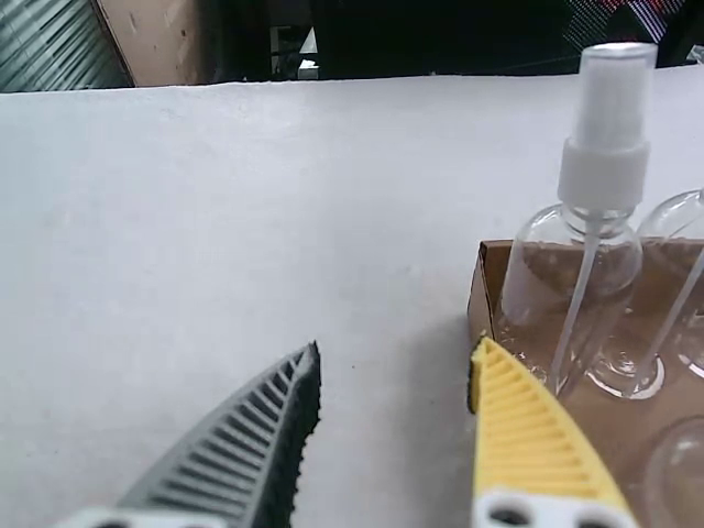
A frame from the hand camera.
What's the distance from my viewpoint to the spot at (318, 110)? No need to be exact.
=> 40 cm
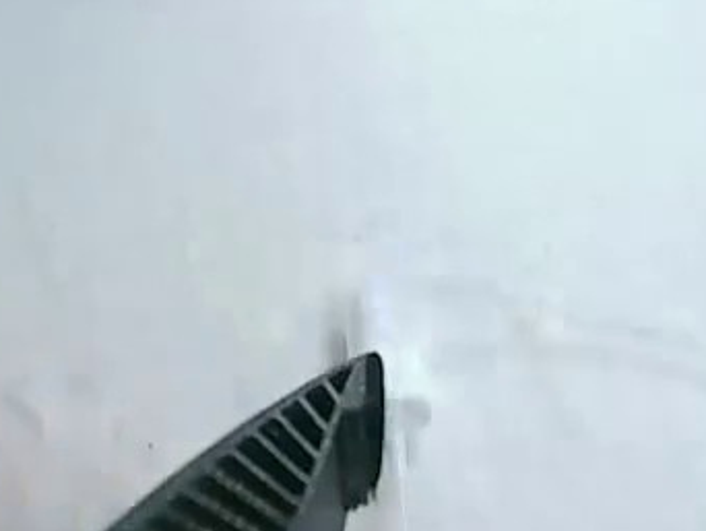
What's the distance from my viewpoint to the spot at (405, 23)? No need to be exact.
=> 35 cm
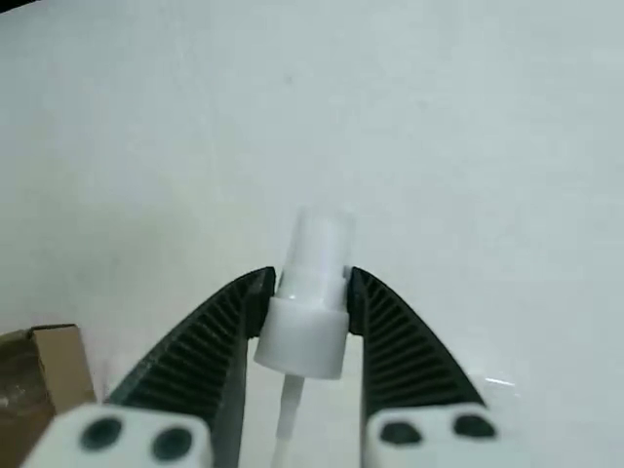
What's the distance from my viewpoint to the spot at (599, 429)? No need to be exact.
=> 29 cm
